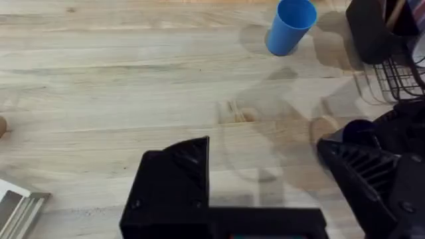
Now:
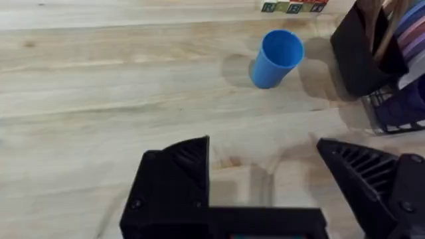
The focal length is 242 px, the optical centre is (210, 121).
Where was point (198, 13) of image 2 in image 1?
out of view
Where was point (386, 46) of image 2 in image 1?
[399, 13]
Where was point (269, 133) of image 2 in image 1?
[282, 95]
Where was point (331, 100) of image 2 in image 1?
[344, 69]
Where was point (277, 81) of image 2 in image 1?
[291, 47]
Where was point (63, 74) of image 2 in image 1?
[98, 35]
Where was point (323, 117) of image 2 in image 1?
[335, 84]
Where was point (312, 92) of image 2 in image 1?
[326, 61]
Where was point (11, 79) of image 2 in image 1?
[55, 38]
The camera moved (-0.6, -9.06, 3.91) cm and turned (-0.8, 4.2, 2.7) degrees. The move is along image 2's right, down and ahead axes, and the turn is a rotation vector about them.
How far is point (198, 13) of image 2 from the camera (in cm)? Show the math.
In image 1: out of view, so can't triangulate
Depth ~ 54.5 cm
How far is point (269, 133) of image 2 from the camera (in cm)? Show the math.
In image 1: (282, 95)
Lens distortion: small
Corrected for the turn = (282, 95) rotated by (0.8, -4.2, -2.7) degrees = (262, 89)
Shift in y = 89 - 133 = -44 px
Pixels from centre = 89 - 121 = -32 px
Depth = (focal length * move down - pixels from centre * move ahead) / shift = (242 * (-9.06) - (-32) * 3.91) / (-44) = (-2192.52 - (-125.12)) / (-44) = -2067.4 / (-44) = 47.0 cm
